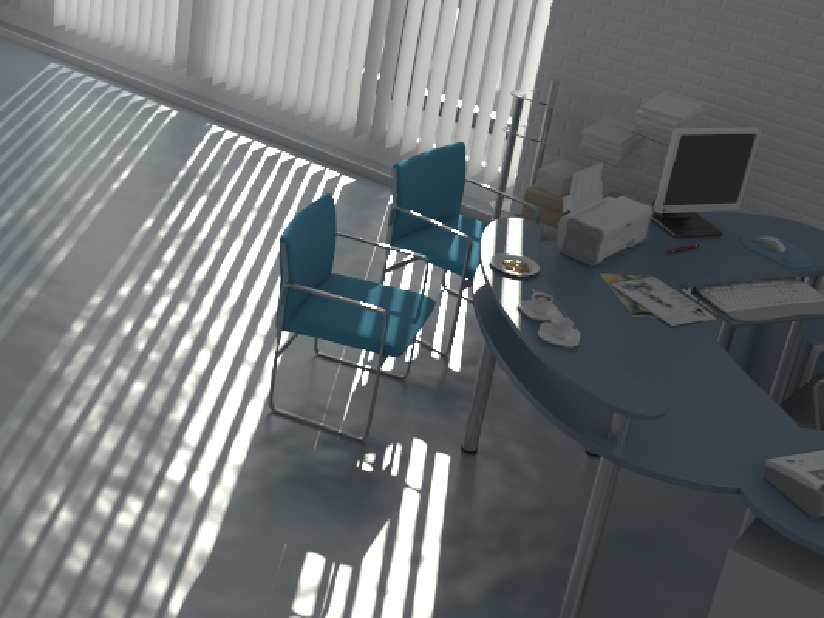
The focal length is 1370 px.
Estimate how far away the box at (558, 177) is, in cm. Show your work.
Opposite edges: (532, 186), (591, 162)
True span ~ 29.4 cm
Span in pixels = sqrt((591 - 532)**2 + (186 - 162)**2) = 64 px
Distance from the camera = focal length * true span / span in pixels = 1370 * 29.4 / 64 = 629.3 cm
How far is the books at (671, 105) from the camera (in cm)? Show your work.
Opposite edges: (645, 101), (700, 113)
True span ~ 24.6 cm
Span in pixels = sqrt((700 - 645)**2 + (113 - 101)**2) = 56 px
Distance from the camera = focal length * true span / span in pixels = 1370 * 24.6 / 56 = 601.8 cm
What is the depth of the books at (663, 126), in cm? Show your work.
Opposite edges: (636, 126), (693, 125)
True span ~ 25.3 cm
Span in pixels = sqrt((693 - 636)**2 + (126 - 125)**2) = 57 px
Distance from the camera = focal length * true span / span in pixels = 1370 * 25.3 / 57 = 608.1 cm
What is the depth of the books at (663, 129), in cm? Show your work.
Opposite edges: (638, 131), (696, 125)
True span ~ 25.9 cm
Span in pixels = sqrt((696 - 638)**2 + (131 - 125)**2) = 58 px
Distance from the camera = focal length * true span / span in pixels = 1370 * 25.9 / 58 = 611.8 cm
